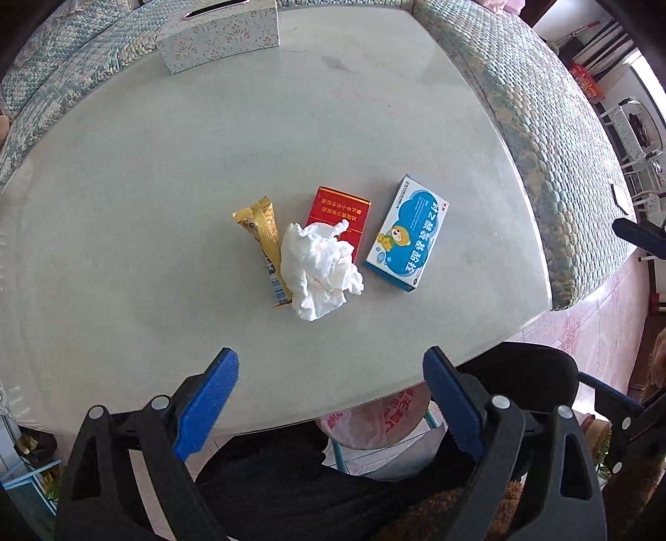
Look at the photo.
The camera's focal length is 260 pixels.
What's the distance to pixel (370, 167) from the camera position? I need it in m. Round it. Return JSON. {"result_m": 0.27}
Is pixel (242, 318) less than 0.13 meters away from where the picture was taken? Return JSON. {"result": false}
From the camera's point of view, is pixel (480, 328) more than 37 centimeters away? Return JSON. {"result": false}
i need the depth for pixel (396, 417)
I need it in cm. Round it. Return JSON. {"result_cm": 55}
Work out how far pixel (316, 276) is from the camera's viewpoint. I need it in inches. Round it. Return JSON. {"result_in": 8}
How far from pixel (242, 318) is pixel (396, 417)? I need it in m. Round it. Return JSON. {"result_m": 0.49}
